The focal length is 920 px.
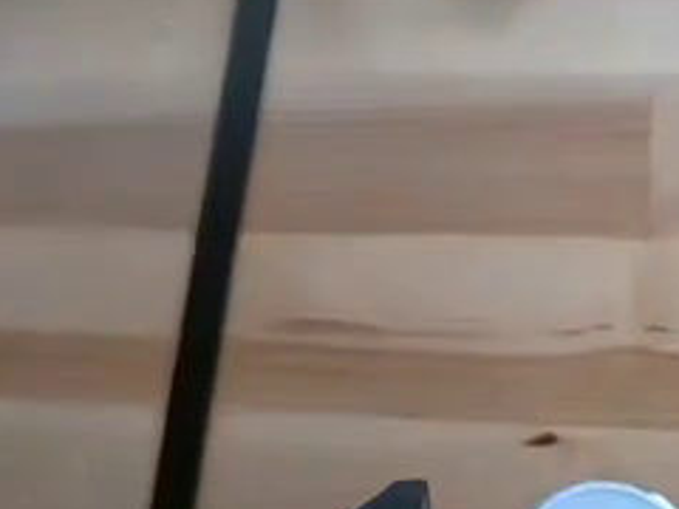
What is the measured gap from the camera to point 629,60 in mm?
225

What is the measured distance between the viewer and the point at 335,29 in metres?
0.255

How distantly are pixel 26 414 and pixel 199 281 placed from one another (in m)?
0.052

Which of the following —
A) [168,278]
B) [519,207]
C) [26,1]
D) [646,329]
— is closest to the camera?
[646,329]

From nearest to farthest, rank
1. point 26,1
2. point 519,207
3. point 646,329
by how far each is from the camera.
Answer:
point 646,329 < point 519,207 < point 26,1

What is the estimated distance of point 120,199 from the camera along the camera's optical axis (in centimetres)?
25.4

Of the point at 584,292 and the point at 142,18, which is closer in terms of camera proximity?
the point at 584,292

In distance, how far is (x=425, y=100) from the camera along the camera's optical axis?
23.8 cm

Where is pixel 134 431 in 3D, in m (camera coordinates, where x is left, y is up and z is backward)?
(0.047, -0.042, -0.227)

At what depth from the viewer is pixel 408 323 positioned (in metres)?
0.216

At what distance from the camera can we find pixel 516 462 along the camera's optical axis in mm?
196

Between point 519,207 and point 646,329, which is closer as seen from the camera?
point 646,329

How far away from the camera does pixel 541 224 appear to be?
8.48 inches

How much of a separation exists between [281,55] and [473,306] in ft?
0.294

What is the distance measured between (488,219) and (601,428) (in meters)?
0.058

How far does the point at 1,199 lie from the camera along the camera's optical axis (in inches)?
10.45

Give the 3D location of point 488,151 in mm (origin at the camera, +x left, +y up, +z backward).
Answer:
(-37, 25, -227)

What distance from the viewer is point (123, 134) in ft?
0.859

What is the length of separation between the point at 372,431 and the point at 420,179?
6.3 cm

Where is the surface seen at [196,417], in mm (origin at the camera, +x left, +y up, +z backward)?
(32, -39, -224)

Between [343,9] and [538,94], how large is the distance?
0.197 ft

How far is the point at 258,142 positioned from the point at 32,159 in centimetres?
6.3

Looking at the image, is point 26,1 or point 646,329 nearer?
point 646,329
